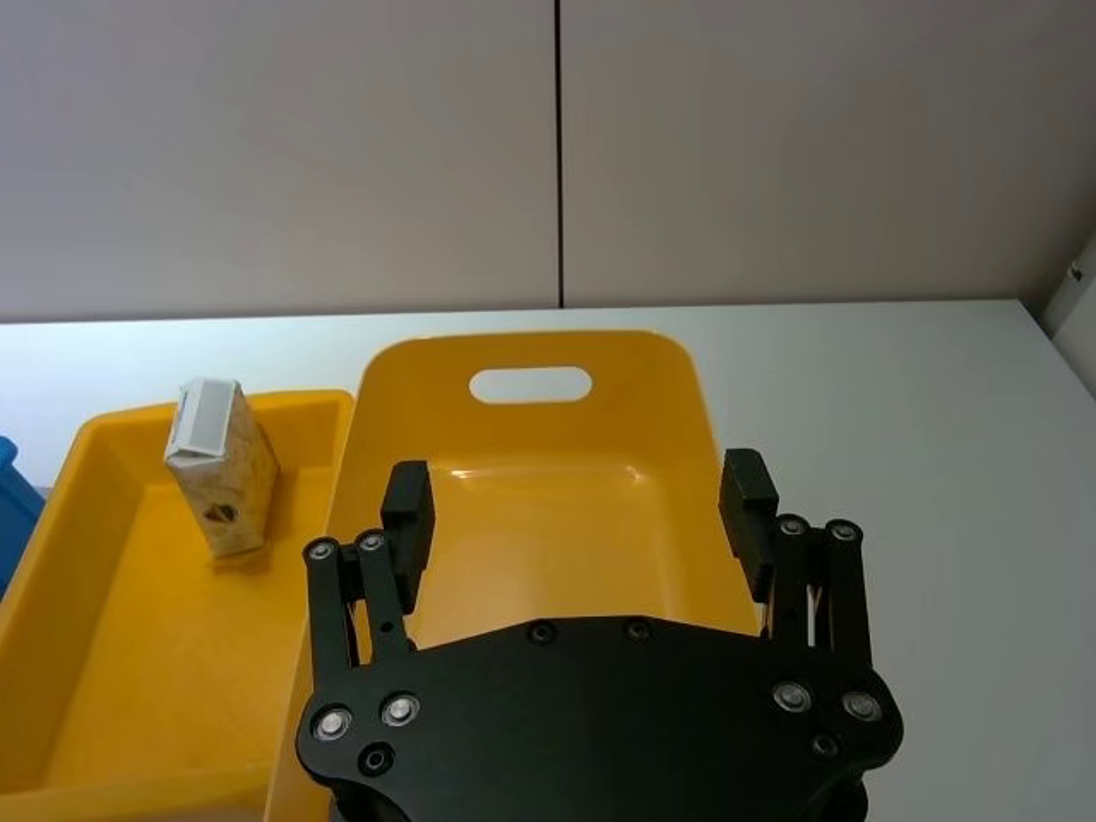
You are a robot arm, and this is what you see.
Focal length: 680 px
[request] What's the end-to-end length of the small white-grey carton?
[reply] 11.7cm
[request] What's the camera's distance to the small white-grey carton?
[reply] 40.9cm
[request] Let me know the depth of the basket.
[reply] 57.6cm
